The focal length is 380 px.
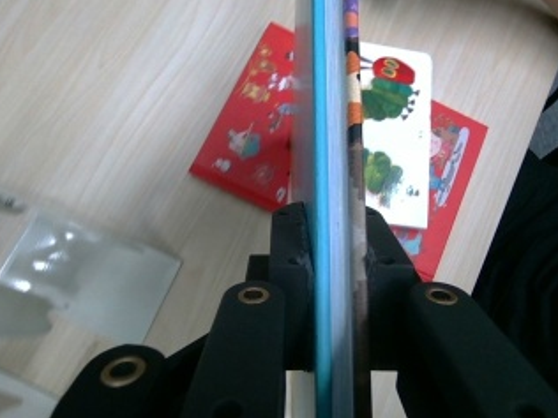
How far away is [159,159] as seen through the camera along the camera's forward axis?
0.362 metres

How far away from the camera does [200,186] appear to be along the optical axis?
14.17 inches

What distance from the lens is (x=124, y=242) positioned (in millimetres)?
344

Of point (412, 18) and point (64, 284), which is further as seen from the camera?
point (412, 18)

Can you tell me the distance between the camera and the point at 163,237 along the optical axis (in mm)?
349

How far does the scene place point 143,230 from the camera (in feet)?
1.145

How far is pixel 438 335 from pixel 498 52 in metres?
0.454

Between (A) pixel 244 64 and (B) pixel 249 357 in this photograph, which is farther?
(A) pixel 244 64

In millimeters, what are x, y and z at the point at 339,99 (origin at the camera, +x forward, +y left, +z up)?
(84, -13, 24)

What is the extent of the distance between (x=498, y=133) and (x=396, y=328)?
1.280ft

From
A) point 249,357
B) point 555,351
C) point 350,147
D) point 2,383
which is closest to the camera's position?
point 249,357

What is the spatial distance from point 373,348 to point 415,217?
0.930ft

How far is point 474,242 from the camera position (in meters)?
0.370

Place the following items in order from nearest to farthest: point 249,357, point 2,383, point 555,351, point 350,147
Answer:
1. point 249,357
2. point 350,147
3. point 2,383
4. point 555,351

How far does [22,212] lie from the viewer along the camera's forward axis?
34.1cm

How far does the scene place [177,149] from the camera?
1.197 feet

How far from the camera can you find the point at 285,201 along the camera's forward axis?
0.352 m

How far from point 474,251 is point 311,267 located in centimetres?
34.3

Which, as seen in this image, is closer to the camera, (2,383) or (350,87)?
(350,87)

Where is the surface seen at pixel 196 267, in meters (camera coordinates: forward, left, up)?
(0.347, 0.073, -0.052)

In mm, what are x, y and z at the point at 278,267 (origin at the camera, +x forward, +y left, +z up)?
(79, 0, -12)

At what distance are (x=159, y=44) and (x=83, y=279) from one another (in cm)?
23.5

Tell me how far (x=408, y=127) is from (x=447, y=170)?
0.059 meters
